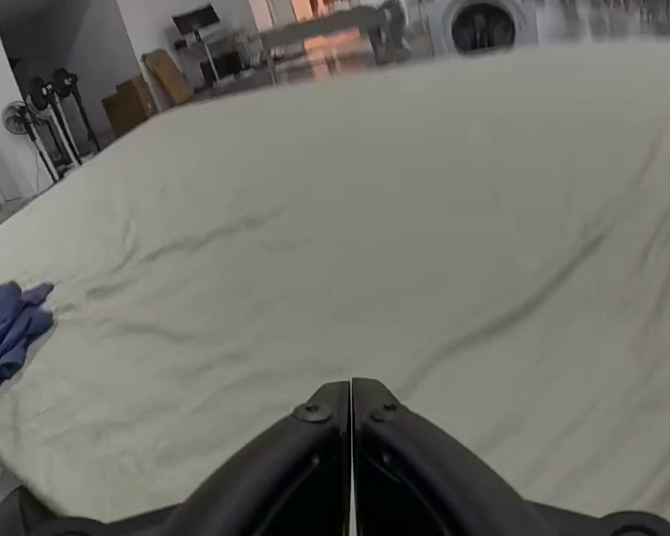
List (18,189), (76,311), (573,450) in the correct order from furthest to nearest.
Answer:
1. (18,189)
2. (76,311)
3. (573,450)

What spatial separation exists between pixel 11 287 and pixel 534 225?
2.068 feet

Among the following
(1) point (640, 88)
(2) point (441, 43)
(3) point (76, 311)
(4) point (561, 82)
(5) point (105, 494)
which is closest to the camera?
(5) point (105, 494)

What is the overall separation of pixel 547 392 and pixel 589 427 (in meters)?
0.04

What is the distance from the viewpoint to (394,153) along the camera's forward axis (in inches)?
21.52

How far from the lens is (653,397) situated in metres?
0.19

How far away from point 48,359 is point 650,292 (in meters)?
0.59

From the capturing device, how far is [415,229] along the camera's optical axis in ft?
1.30

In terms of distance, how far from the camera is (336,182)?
0.52m

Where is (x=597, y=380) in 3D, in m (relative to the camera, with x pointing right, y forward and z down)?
(0.167, 0.216, 0.079)

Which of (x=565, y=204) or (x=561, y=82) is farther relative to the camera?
(x=561, y=82)

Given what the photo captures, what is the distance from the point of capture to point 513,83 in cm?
66.9

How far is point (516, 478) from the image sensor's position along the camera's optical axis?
0.19 metres

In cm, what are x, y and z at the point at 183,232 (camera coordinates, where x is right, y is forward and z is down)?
(-20.9, 52.6, -4.4)

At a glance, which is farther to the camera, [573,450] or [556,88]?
[556,88]

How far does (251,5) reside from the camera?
5.69 metres

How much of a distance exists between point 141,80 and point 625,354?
6.13 meters

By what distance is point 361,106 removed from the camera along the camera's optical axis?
2.526ft

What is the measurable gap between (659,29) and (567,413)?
5149 millimetres

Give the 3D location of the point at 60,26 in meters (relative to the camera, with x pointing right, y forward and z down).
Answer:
(-4.436, 4.511, -3.576)

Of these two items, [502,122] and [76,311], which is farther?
[502,122]

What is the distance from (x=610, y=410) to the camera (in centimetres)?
19.9

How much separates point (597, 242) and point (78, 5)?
6.84 meters
